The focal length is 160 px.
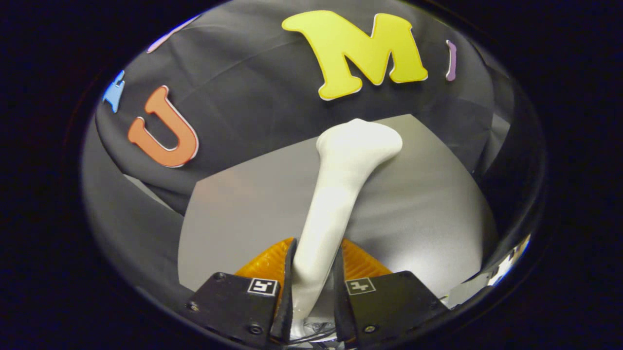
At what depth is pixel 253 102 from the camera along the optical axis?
12.89 inches

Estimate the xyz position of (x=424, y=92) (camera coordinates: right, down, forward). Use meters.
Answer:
(0.322, -0.288, 0.306)

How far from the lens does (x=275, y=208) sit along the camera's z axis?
171mm

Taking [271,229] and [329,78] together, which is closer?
[271,229]

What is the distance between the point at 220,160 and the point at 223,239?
36.7 cm

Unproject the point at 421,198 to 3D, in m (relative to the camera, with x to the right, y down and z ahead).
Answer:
(0.105, 0.025, 0.128)

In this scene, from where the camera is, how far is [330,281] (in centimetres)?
10.6

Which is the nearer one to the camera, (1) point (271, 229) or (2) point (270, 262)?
(2) point (270, 262)

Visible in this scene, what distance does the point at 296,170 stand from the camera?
198 mm

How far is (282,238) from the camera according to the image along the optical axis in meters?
0.14

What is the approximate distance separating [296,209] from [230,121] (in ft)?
1.16

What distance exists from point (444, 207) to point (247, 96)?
1.447ft

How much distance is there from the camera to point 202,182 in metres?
0.26

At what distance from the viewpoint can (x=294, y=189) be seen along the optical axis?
180 millimetres

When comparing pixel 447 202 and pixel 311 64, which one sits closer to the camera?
pixel 447 202

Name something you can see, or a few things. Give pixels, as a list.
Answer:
- white garment steamer (340,184)

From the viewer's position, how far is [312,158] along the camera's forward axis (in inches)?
7.99

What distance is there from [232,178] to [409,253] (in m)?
0.26
